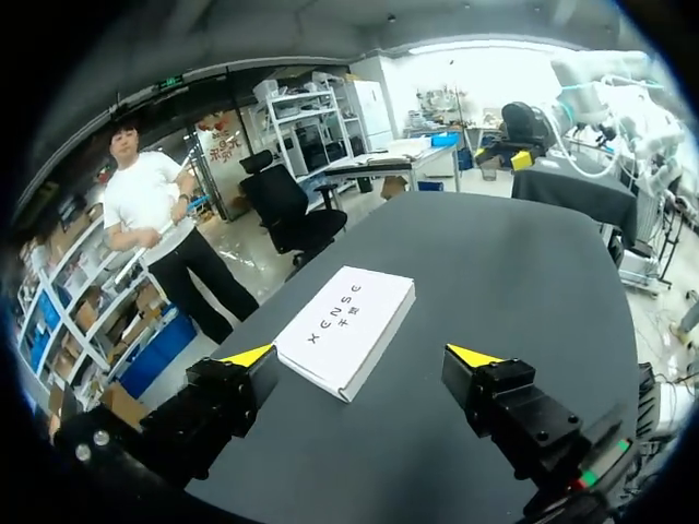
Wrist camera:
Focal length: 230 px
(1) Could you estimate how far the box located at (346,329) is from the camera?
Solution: 12.2 inches
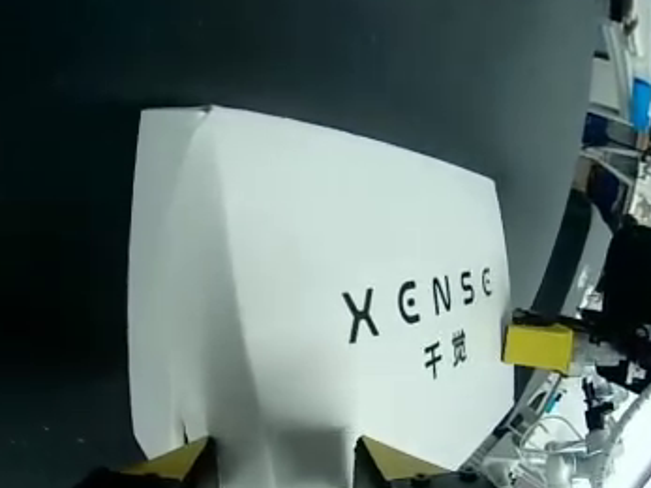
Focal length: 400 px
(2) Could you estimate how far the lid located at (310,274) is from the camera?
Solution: 4.1 inches
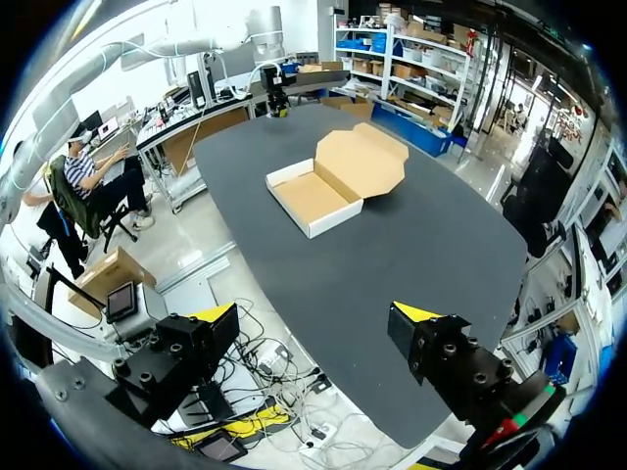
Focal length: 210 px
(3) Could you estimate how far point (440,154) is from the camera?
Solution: 81.8 inches
